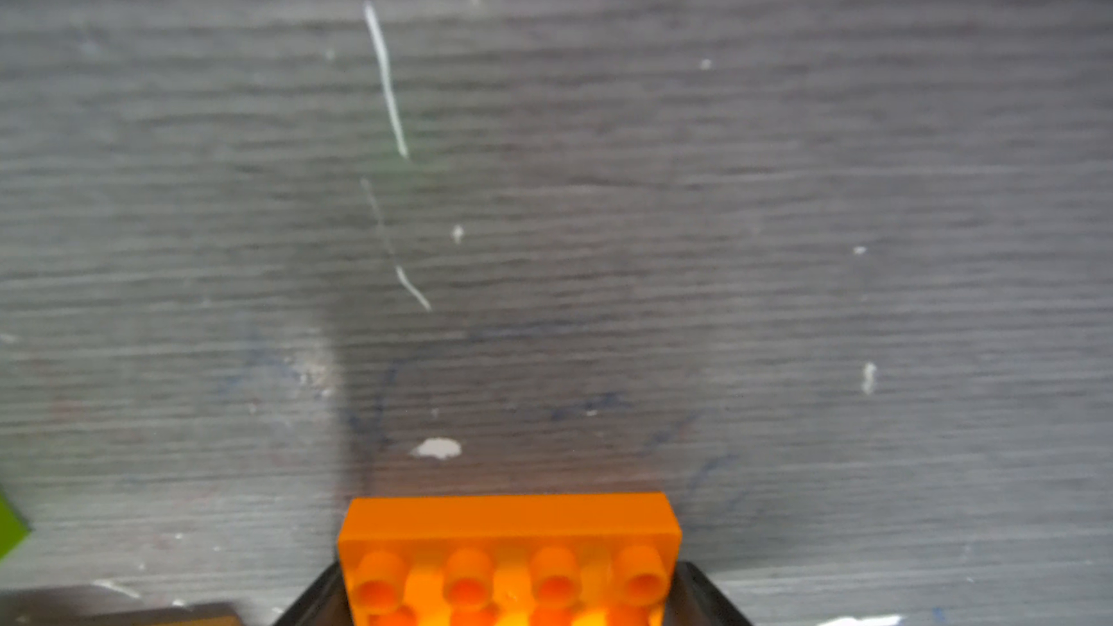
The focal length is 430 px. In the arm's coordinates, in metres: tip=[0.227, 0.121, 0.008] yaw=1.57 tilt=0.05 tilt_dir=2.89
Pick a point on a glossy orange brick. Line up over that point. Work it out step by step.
Glossy orange brick: at (505, 521)
Where the gripper would land: (528, 581)
Error right in the image ≈ -0.004 m
Error up in the image ≈ 0.023 m
Image right, in the arm's axes = (cos(yaw), sin(yaw)) = (cos(1.57), sin(1.57)) = (0.001, 1.000)
Image up, in the arm's axes = (-sin(yaw), cos(yaw)) = (-1.000, 0.001)
Move = error right * image right + error up * image up = -0.004 * (0.001, 1.000) + 0.023 * (-1.000, 0.001) = (-0.023, -0.004) m
Goal = tip + move = (0.227, 0.121) + (-0.023, -0.004) = (0.204, 0.117) m
Length of the move = sqrt((-0.023)^2 + (-0.004)^2) = 0.023 m
Lined up before moving (within 0.02 m)? 0.023 >= 0.02, so no
